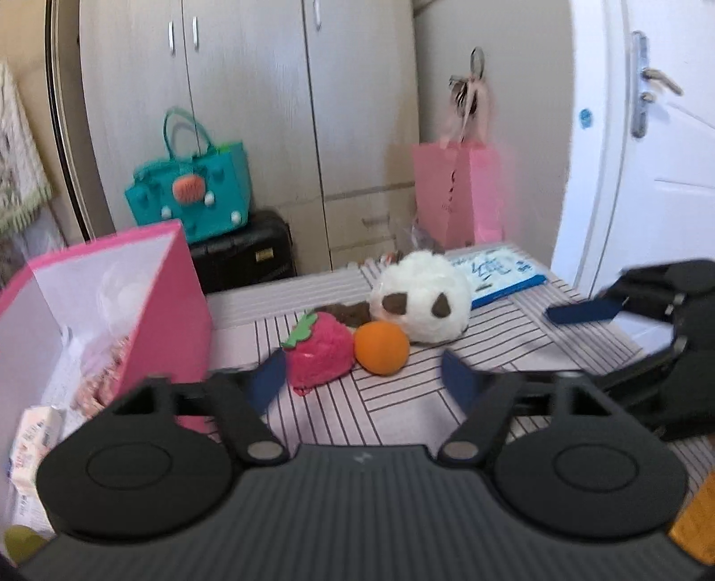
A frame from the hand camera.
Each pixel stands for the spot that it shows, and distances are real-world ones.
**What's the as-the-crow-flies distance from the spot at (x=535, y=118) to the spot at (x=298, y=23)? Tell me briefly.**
It's about 71.5 cm.

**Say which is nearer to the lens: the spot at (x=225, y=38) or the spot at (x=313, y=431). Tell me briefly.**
Closer: the spot at (x=313, y=431)

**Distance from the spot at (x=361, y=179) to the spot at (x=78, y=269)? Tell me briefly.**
I'd say 93.1 cm.

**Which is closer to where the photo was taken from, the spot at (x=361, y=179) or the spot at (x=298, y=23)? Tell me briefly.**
Pretty sure it's the spot at (x=298, y=23).

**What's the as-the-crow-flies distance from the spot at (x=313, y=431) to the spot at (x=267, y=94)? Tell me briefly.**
Around 92.9 cm.

